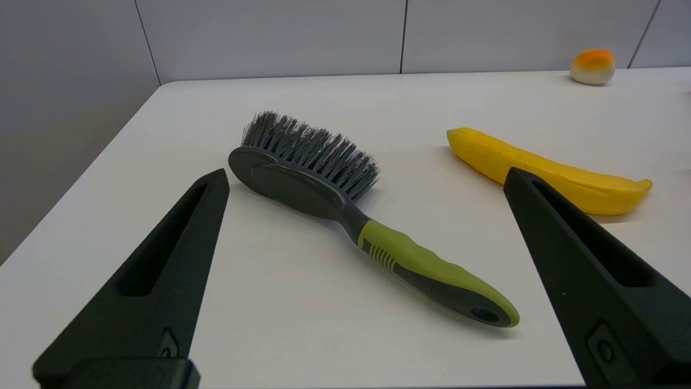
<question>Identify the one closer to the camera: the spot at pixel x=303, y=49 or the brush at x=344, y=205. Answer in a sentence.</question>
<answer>From the camera's viewpoint, the closer of the spot at pixel x=303, y=49 and the brush at x=344, y=205 is the brush at x=344, y=205.</answer>
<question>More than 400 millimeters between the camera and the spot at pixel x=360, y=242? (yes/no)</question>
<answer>No</answer>
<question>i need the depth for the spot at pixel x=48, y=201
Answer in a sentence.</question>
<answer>The distance from the camera to the spot at pixel x=48, y=201 is 708 millimeters.</answer>
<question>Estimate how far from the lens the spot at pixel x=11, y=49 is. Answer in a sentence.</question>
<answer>From the lens, the spot at pixel x=11, y=49 is about 549 millimeters away.</answer>
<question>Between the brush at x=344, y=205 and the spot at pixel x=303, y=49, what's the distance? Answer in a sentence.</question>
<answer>Going straight from the brush at x=344, y=205 to the spot at pixel x=303, y=49 covers 389 millimeters.</answer>
